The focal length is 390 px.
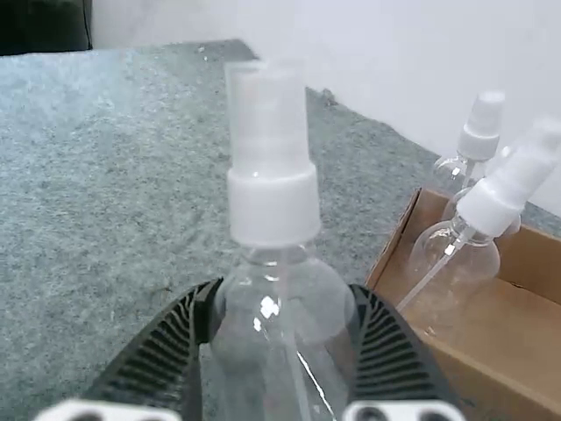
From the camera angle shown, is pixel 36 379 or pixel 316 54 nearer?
pixel 36 379

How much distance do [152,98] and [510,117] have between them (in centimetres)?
37.6

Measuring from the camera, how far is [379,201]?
35.7cm

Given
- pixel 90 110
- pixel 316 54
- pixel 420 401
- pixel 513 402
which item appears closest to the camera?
pixel 420 401

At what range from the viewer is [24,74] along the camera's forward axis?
1.341 feet

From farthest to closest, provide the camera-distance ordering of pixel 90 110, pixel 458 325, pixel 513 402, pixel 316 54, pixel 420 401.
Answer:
pixel 316 54
pixel 90 110
pixel 458 325
pixel 513 402
pixel 420 401

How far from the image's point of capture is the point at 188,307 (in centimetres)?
11.0

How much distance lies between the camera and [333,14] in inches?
20.66

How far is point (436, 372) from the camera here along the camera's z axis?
84mm

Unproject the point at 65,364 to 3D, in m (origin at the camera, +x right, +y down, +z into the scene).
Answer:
(-0.112, 0.077, 0.198)

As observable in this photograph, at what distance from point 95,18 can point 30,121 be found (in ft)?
2.605

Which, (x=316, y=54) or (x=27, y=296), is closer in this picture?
(x=27, y=296)

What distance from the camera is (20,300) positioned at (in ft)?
0.719

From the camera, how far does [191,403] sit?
0.271ft

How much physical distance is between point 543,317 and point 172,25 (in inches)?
31.09

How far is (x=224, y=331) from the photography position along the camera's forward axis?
10.9cm

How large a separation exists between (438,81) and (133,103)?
1.100ft

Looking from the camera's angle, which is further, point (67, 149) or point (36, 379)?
point (67, 149)

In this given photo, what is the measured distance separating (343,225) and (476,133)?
123mm

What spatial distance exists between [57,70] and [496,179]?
17.67 inches

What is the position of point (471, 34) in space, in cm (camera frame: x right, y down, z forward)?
(19.0, -18.4, 41.4)

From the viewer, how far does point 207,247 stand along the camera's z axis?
0.274 m

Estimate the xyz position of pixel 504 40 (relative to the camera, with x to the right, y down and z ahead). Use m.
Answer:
(0.215, -0.170, 0.395)
